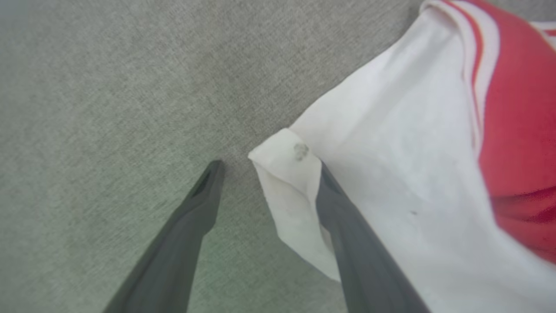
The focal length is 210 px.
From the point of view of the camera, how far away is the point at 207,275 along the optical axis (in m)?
0.105

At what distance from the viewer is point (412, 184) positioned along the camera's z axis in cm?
10.1

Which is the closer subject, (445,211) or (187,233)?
(187,233)

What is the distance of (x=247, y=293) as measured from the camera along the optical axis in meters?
0.105

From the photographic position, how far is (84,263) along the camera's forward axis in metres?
0.106

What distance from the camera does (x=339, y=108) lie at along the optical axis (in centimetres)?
10.3

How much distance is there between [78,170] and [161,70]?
0.067m

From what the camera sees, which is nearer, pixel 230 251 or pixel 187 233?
pixel 187 233

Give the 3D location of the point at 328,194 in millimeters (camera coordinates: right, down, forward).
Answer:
(19, 17, 79)

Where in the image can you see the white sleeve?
(287, 174)

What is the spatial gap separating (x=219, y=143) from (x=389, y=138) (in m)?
0.082

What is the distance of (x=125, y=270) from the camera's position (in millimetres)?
105

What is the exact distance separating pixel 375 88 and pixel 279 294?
4.48 inches

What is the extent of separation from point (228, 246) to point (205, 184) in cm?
3.9

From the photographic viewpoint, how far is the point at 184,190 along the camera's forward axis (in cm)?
10.4

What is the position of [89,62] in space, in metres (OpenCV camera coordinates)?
(-0.098, -0.046, 0.107)

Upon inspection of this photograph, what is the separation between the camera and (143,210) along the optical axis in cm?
10.4
